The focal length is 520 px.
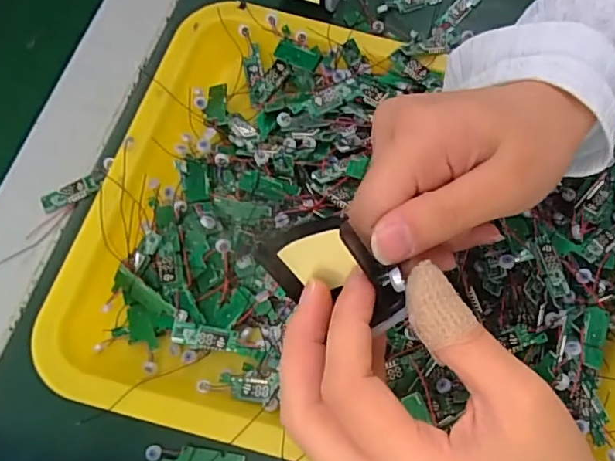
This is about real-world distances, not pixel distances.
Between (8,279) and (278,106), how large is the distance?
0.622 feet

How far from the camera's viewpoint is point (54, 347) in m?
0.29

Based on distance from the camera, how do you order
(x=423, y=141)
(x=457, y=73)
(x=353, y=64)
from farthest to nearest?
(x=353, y=64) > (x=457, y=73) > (x=423, y=141)

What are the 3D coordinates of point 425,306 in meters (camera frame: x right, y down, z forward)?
(0.038, 0.024, 0.158)

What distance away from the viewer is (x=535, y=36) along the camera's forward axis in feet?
0.73

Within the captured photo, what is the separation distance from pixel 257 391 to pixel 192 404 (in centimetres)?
3.4

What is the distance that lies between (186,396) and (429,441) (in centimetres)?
17.3

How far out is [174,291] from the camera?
311 mm

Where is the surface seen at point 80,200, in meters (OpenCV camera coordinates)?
(-0.136, -0.017, 0.356)

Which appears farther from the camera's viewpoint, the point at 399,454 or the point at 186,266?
the point at 186,266

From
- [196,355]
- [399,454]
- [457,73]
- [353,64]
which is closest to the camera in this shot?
[399,454]

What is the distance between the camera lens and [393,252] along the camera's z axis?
168 mm

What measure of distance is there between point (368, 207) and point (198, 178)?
18.5 centimetres

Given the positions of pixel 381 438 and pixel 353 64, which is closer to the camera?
pixel 381 438

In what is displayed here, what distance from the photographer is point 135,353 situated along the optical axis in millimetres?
315

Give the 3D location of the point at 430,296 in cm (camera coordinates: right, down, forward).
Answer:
(3.9, 2.1, 15.8)

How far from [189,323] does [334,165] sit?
0.396ft

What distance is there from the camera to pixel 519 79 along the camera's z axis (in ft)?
0.67

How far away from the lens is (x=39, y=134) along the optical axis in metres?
0.37

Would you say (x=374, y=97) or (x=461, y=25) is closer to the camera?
(x=374, y=97)

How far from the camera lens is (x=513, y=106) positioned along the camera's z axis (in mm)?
180

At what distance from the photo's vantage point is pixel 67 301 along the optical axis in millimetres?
302

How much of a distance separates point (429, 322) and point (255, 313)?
0.526 ft
